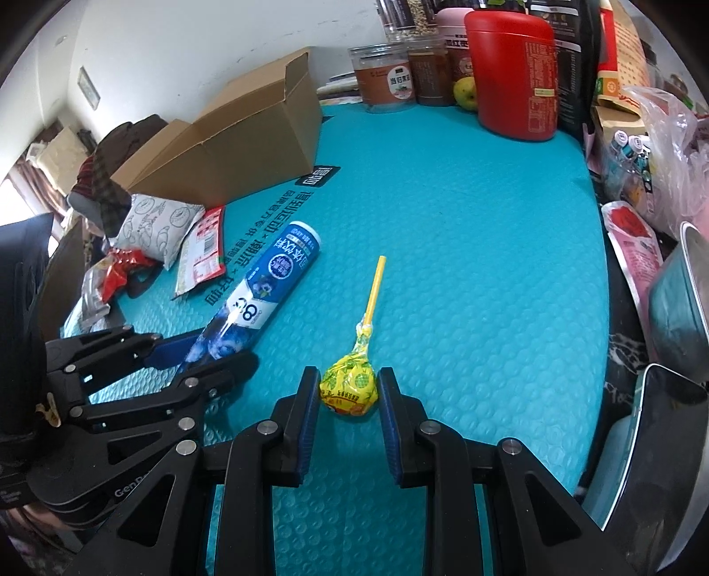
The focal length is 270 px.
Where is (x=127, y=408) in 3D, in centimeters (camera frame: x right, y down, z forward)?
(-9.0, 4.3, 7.7)

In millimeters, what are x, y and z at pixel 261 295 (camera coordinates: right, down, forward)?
(-51, -4, 151)

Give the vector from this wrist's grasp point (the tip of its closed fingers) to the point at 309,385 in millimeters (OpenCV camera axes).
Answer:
(-17, -5, -28)

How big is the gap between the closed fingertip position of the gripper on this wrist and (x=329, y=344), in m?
0.03

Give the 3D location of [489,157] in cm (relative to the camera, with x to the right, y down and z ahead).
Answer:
(13.1, -13.5, 20.5)

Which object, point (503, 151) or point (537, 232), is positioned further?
point (503, 151)

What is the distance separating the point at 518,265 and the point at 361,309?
97 mm

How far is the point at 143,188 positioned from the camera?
0.23 m

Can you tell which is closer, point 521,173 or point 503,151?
point 521,173

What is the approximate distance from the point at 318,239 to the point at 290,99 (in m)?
0.16

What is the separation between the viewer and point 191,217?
25.2 cm

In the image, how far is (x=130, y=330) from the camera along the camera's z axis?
0.427 feet

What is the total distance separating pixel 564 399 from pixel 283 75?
20.84 inches

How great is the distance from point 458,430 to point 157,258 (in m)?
0.30

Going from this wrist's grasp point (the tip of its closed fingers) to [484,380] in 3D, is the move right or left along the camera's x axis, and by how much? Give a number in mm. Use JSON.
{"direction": "right", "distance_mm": 61}

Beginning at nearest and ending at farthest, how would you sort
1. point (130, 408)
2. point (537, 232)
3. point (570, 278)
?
point (130, 408) → point (570, 278) → point (537, 232)

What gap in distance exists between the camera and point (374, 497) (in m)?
0.10

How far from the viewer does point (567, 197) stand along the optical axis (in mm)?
151

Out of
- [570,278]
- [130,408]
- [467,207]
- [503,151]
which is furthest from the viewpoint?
[503,151]

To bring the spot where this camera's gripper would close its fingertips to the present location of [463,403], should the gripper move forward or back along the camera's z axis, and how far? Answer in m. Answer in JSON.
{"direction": "back", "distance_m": 0.020}

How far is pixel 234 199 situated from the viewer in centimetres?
27.6

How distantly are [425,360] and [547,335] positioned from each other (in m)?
0.07

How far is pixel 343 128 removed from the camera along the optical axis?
31.8 cm

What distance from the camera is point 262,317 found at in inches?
6.03

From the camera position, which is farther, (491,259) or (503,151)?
(503,151)

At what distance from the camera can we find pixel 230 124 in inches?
14.87

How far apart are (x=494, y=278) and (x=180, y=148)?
18.70 inches
